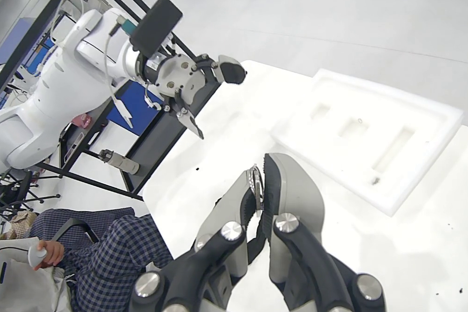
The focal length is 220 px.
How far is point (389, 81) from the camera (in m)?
1.102
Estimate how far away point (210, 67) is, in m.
0.349
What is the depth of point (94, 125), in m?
0.954
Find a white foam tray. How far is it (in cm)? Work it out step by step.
Location: (376, 138)
Edge pixels: (332, 178), (392, 87)
Size in the image = sqrt((392 - 332)**2 + (178 - 87)**2) = 109 px
Physical size ~ 21.1 cm
Distance from the camera = focal length * physical size / size in the image = 220 * 21.1 / 109 = 42.6 cm
